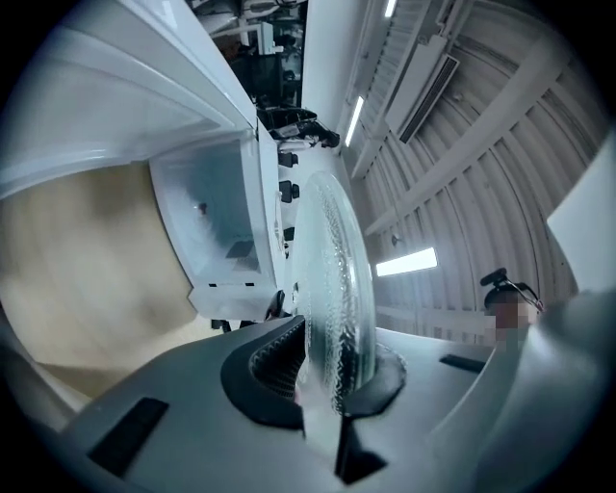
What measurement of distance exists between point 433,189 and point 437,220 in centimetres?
44.5

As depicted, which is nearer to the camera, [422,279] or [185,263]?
[185,263]

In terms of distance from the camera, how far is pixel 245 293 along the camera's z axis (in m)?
0.341

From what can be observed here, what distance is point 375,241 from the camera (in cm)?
331.1

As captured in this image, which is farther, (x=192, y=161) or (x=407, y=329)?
(x=407, y=329)

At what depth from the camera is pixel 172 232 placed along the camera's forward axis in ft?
0.840

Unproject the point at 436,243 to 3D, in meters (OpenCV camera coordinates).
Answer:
(1.851, -0.045, 1.710)

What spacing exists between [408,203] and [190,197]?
2523 millimetres

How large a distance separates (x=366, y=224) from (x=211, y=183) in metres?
3.530

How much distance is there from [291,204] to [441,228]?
3.031 meters

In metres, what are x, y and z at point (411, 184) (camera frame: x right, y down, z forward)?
(1.769, -1.063, 2.089)

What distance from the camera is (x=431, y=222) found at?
5.838ft

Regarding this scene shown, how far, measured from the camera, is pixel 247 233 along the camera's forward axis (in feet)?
1.703

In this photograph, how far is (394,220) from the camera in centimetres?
251.1

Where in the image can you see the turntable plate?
(332, 251)

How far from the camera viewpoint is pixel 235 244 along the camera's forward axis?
46.4cm

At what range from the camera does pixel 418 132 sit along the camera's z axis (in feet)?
5.390

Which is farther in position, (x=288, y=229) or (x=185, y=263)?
(x=288, y=229)
